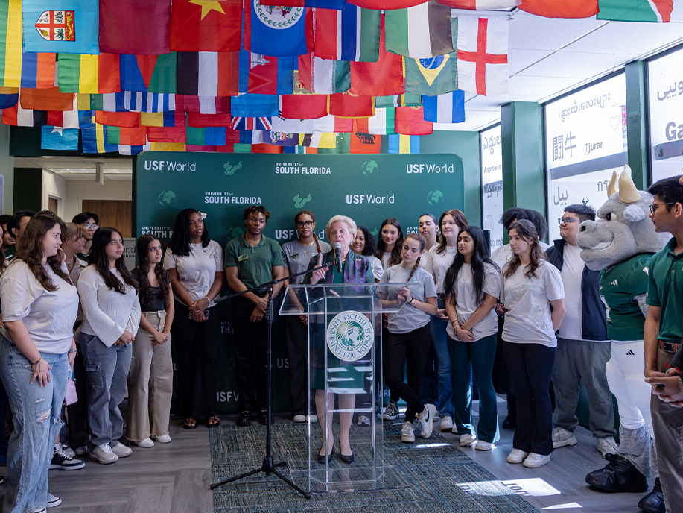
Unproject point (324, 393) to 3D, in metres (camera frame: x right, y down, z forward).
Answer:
(-0.10, 0.81, 3.38)

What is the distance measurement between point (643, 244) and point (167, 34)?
357 centimetres

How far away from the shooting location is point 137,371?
4.40 metres

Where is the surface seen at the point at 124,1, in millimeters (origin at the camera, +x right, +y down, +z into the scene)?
(-1600, -1878, 4245)

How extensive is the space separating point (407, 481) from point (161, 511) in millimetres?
1463

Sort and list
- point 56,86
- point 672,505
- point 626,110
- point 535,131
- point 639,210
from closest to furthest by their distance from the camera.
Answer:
point 672,505, point 639,210, point 56,86, point 626,110, point 535,131

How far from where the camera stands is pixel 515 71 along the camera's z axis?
6697 mm

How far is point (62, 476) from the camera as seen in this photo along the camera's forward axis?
377 centimetres

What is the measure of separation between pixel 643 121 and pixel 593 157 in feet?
3.61

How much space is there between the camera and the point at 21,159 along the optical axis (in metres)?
11.4

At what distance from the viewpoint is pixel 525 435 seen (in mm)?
3889

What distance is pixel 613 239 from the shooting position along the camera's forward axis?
3.22m

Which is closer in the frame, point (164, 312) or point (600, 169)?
point (164, 312)

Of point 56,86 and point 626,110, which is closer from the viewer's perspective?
point 56,86

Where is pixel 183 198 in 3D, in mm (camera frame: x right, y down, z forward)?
(-1486, -543, 5404)

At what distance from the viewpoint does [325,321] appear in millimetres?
3345

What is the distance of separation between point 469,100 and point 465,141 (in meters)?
2.06

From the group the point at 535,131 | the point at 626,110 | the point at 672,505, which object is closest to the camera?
the point at 672,505

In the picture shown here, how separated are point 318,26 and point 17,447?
3.41 meters

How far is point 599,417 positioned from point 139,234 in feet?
13.5

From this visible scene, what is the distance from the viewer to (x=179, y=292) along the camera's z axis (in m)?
4.95

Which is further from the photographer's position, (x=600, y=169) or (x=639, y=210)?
(x=600, y=169)

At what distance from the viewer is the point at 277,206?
557 centimetres
